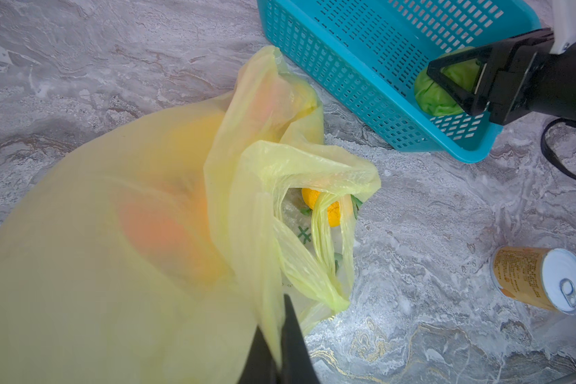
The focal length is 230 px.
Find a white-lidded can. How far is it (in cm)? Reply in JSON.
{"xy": [540, 277], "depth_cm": 29.1}
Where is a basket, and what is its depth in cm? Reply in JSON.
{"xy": [362, 28], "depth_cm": 39.0}
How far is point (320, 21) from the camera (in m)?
0.377
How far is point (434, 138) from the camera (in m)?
0.250
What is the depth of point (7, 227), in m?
0.244
